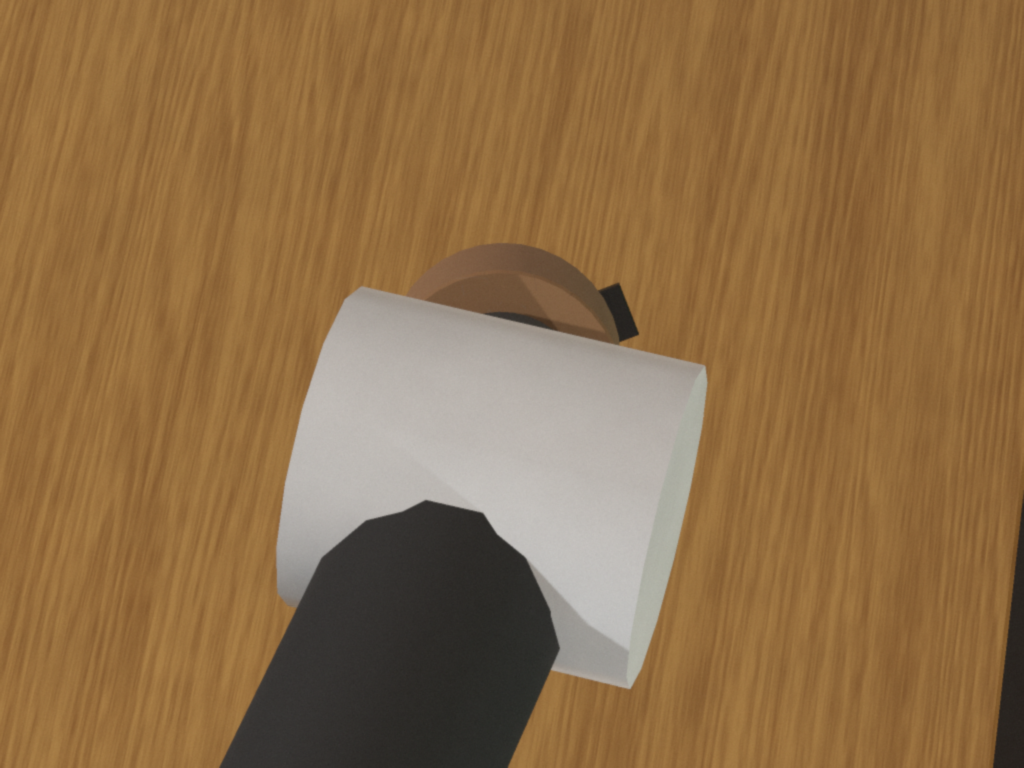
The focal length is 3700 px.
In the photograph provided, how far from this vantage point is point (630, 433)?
103.1 cm

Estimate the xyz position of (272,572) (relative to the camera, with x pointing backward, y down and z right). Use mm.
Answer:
(-1676, 85, -108)

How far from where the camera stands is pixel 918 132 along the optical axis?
69.73 inches

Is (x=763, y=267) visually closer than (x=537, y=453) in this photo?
No

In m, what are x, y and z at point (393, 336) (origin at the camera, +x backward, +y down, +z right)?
(-1.051, -0.013, -0.034)

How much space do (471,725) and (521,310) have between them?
24.2 cm

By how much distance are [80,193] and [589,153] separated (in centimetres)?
24.4

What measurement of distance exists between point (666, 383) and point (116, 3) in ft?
2.707

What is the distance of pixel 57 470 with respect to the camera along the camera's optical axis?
1701 mm

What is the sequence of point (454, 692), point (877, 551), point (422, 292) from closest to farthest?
point (454, 692) < point (422, 292) < point (877, 551)

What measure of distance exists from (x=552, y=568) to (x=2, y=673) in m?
0.676

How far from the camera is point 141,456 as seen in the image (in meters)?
1.703

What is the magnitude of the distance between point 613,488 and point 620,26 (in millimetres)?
804

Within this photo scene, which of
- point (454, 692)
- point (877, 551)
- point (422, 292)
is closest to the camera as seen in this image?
point (454, 692)

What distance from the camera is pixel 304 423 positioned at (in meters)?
1.036

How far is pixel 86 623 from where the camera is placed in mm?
1666

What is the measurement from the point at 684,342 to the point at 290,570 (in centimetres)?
69.0

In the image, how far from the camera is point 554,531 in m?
1.026

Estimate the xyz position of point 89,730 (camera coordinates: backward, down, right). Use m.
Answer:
(-1.643, 0.154, -0.188)

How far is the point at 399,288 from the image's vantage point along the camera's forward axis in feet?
5.707

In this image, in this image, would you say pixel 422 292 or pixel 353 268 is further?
pixel 353 268

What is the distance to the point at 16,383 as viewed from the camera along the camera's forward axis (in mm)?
1721
